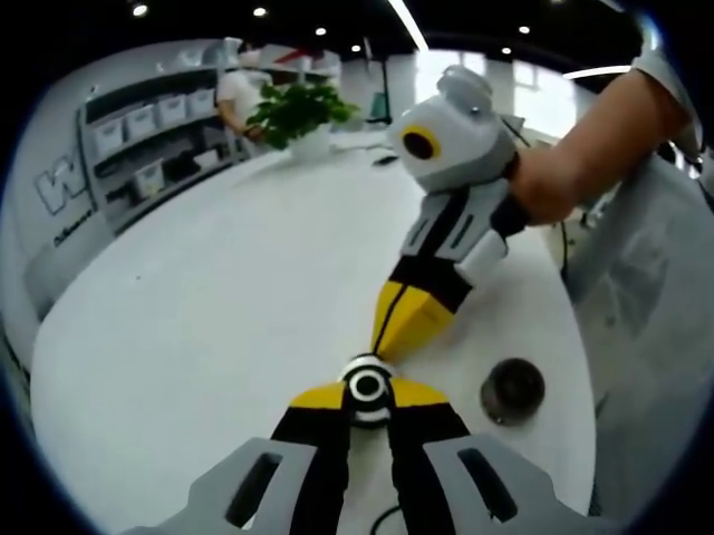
Question: Which lies at the greater depth: the surface at x=392, y=230 or the surface at x=512, y=395?
Answer: Measured from the camera, the farther of the surface at x=392, y=230 and the surface at x=512, y=395 is the surface at x=392, y=230.

Question: Hey, which is nearer the camera, the wheel seen at x=367, y=385 or the surface at x=251, y=133?
Answer: In this photo, of the wheel seen at x=367, y=385 and the surface at x=251, y=133, the one closer to the camera is the wheel seen at x=367, y=385.

Question: In three-dimensional space, how far apart are the surface at x=212, y=318 and the wheel seen at x=367, y=385?
Answer: The vector from the surface at x=212, y=318 to the wheel seen at x=367, y=385 has a length of 0.165 m.

Question: The surface at x=183, y=128 — depth?
Answer: The surface at x=183, y=128 appears at a camera distance of 1.464 m.

Question: I'm wondering how far the surface at x=183, y=353 is from the surface at x=392, y=230.
Answer: The estimated distance from the surface at x=183, y=353 to the surface at x=392, y=230 is 0.270 m.

